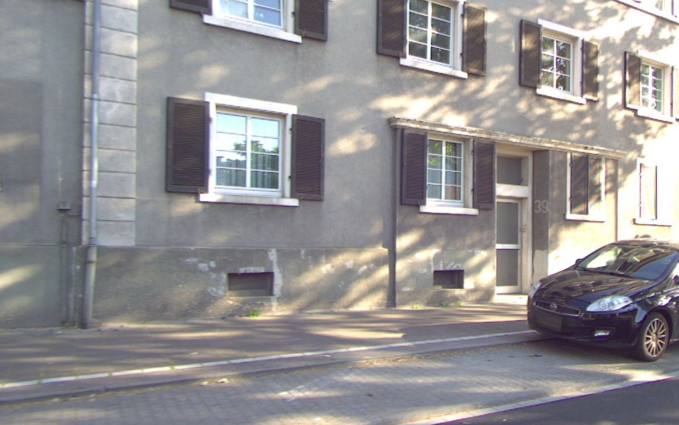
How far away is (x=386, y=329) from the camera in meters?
7.90

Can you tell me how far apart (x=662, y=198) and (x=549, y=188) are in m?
4.62

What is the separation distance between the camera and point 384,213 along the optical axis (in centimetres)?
1052

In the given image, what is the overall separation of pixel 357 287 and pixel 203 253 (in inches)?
114

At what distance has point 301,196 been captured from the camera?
385 inches

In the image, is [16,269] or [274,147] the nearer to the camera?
[16,269]

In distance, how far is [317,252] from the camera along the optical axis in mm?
9789

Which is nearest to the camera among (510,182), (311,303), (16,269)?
(16,269)

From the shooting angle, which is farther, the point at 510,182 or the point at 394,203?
the point at 510,182

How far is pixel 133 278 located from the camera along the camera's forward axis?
27.8 ft

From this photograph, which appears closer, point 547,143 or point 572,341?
point 572,341

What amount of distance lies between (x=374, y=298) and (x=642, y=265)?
4727mm

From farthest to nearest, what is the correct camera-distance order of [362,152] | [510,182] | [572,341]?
[510,182] → [362,152] → [572,341]

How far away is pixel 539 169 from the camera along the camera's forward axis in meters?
12.4

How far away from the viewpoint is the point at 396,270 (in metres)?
10.4

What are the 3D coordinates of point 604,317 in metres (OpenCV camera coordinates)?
(3.28, 1.25, 6.33)

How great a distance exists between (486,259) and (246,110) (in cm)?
582

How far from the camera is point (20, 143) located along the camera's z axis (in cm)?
815

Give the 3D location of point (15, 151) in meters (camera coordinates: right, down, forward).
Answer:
(-4.57, -0.82, 8.14)

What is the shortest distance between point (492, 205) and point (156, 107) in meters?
7.29

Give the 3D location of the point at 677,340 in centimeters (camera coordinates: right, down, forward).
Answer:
(497, 179, 742)

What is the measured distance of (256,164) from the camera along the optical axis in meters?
10.0

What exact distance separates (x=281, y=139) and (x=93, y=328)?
4.17m
